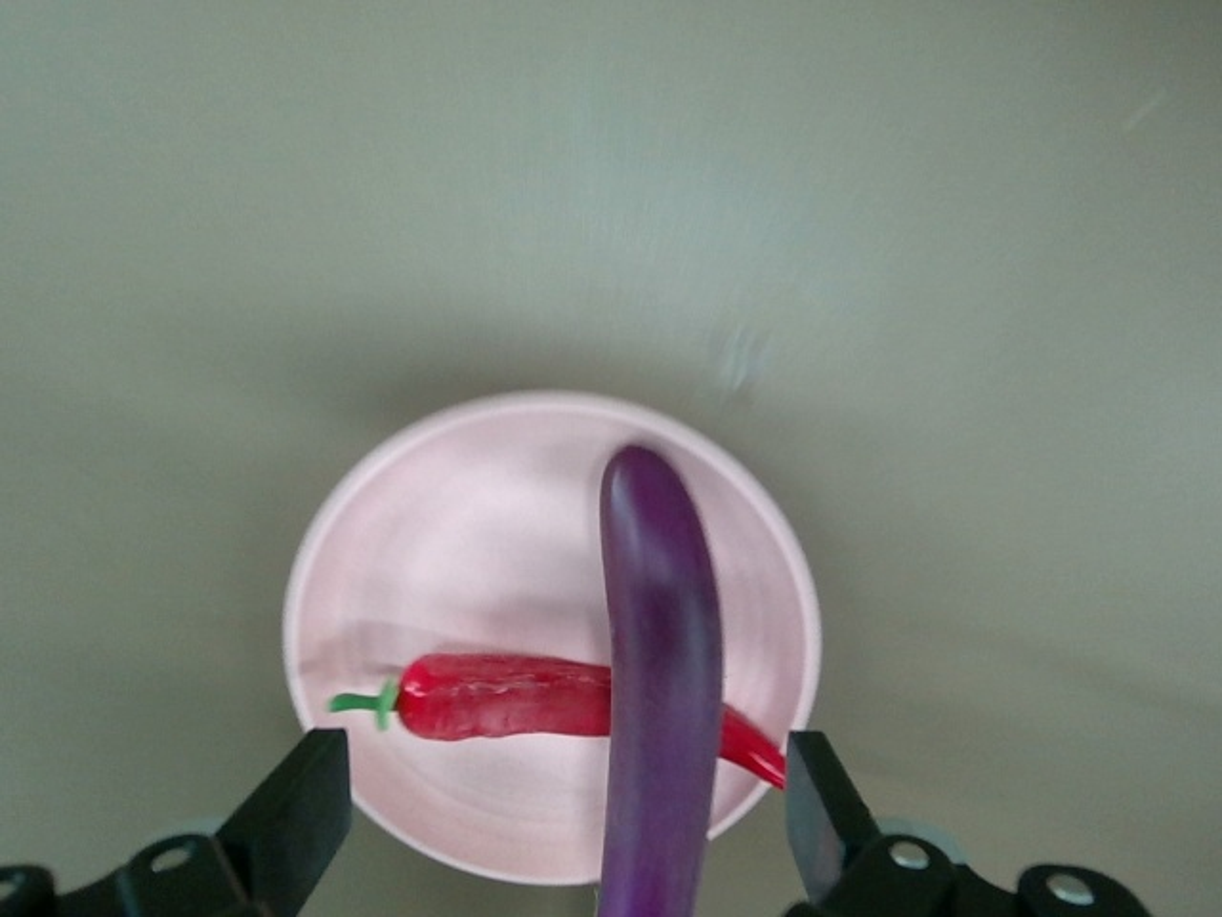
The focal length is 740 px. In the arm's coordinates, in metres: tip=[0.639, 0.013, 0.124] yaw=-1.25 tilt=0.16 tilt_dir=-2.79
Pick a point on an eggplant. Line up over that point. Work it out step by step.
Eggplant: pixel (659, 648)
Where the gripper would land: (588, 545)
Offset right in the picture ≈ 0.026 m
Offset up in the picture ≈ -0.023 m
Picture right, in the arm's axes = (cos(yaw), sin(yaw)) = (cos(-1.25), sin(-1.25)) = (0.315, -0.949)
Picture up, in the arm's axes = (-sin(yaw), cos(yaw)) = (0.949, 0.315)
Move = offset right × picture right + offset up × picture up = 0.026 × (0.315, -0.949) + (-0.023) × (0.949, 0.315) = (-0.014, -0.032) m
New position = tip + move = (0.639, 0.013) + (-0.014, -0.032) = (0.625, -0.019) m
Length of the move = √((-0.014)² + (-0.032)²) = 0.035 m
Lined up before moving (within 0.02 m)? 0.035 ≥ 0.02, so no
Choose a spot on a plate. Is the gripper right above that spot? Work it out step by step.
Plate: pixel (478, 518)
Where the gripper would land: (588, 545)
Offset right in the picture ≈ -0.042 m
Offset up in the picture ≈ 0.012 m
Picture right, in the arm's axes = (cos(yaw), sin(yaw)) = (cos(-1.25), sin(-1.25)) = (0.315, -0.949)
Picture up, in the arm's axes = (-sin(yaw), cos(yaw)) = (0.949, 0.315)
Move = offset right × picture right + offset up × picture up = -0.042 × (0.315, -0.949) + 0.012 × (0.949, 0.315) = (-0.002, 0.044) m
New position = tip + move = (0.639, 0.013) + (-0.002, 0.044) = (0.637, 0.057) m
Length of the move = √((-0.002)² + 0.044²) = 0.044 m
Lined up (within 0.02 m)? 0.044 ≥ 0.02, so no
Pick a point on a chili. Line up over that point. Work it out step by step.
Chili: pixel (497, 696)
Where the gripper would land: (588, 545)
Offset right in the picture ≈ -0.037 m
Offset up in the picture ≈ -0.057 m
Picture right, in the arm's axes = (cos(yaw), sin(yaw)) = (cos(-1.25), sin(-1.25)) = (0.315, -0.949)
Picture up, in the arm's axes = (-sin(yaw), cos(yaw)) = (0.949, 0.315)
Move = offset right × picture right + offset up × picture up = -0.037 × (0.315, -0.949) + (-0.057) × (0.949, 0.315) = (-0.066, 0.017) m
New position = tip + move = (0.639, 0.013) + (-0.066, 0.017) = (0.573, 0.030) m
Length of the move = √((-0.066)² + 0.017²) = 0.068 m
Lined up before moving (within 0.02 m)? 0.068 ≥ 0.02, so no
